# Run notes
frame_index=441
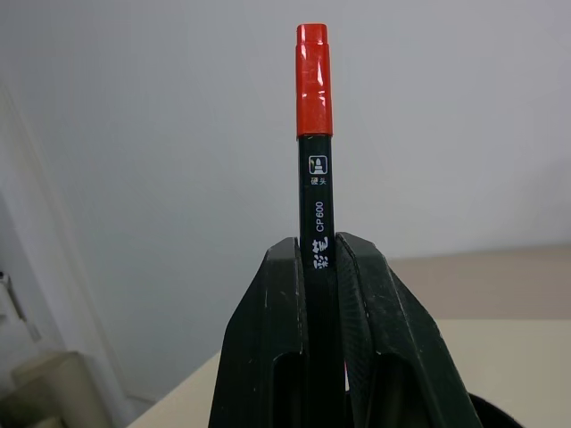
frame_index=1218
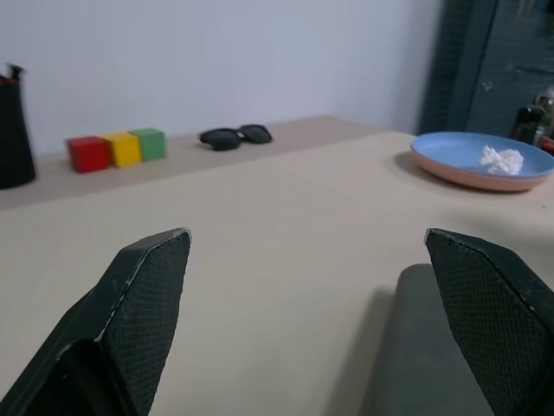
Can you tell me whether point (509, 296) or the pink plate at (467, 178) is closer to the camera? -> point (509, 296)
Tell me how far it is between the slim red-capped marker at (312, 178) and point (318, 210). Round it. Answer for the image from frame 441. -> ~0.01 m
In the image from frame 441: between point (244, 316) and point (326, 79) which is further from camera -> point (326, 79)
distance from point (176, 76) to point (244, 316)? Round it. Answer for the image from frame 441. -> ~0.80 m
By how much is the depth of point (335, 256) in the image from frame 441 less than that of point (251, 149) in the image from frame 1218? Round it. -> 0.51 m
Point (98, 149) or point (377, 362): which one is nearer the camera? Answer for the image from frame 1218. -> point (377, 362)
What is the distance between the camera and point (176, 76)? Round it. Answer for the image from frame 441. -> ~0.76 m
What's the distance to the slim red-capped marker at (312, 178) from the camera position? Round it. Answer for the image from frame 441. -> ~0.10 m
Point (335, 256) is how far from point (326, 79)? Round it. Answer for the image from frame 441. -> ~0.05 m
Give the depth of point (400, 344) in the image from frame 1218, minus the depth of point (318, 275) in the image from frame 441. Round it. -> 0.08 m
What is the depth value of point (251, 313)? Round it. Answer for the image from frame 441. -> ~0.07 m
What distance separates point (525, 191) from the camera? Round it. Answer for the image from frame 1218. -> ~0.46 m
